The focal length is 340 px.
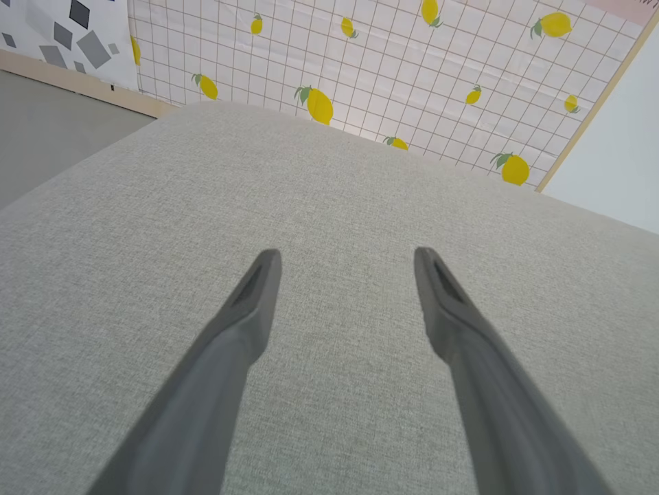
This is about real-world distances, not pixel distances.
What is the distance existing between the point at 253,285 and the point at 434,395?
154 millimetres

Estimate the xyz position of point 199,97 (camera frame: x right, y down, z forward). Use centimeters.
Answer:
(-38.2, -44.1, 96.7)

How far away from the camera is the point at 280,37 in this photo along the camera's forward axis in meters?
0.825

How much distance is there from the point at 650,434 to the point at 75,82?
1434 millimetres

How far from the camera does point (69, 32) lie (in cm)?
91.2

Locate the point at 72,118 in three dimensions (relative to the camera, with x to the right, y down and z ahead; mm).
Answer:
(-752, -377, 950)

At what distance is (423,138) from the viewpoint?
918mm

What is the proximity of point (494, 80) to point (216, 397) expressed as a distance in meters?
0.951

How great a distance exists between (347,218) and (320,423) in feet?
0.546

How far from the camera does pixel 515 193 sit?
433 millimetres

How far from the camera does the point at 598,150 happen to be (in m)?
0.899

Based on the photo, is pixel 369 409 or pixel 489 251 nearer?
pixel 369 409

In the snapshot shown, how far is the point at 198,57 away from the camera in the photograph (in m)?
0.894

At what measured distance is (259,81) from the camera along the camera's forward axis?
90.6cm

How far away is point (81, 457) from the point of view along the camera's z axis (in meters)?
0.152

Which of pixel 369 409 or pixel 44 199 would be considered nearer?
pixel 369 409

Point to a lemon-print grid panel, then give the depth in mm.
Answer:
[377,62], 821 mm

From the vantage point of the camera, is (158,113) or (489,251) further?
(158,113)
